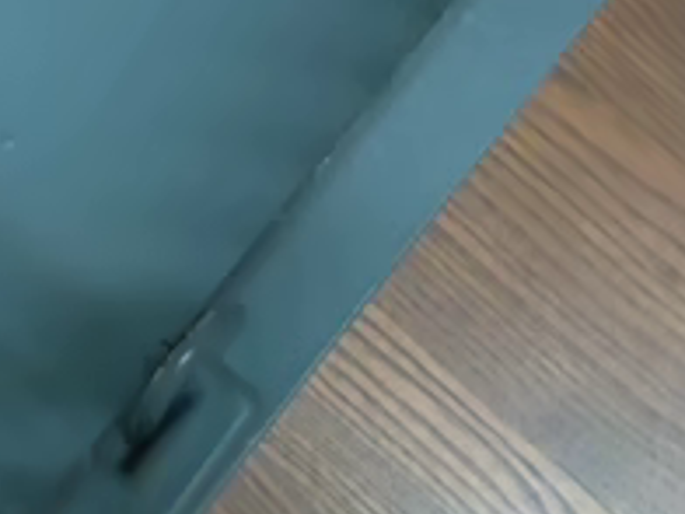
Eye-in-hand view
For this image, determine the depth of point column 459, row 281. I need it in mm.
Looks like 434 mm.

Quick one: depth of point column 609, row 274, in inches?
17.3 in from the camera.

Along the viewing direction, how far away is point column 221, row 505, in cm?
Its depth is about 40.7 cm.

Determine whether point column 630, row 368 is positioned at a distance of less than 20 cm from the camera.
no

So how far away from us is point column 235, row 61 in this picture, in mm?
It's about 422 mm away.

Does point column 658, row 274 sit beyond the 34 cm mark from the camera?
yes

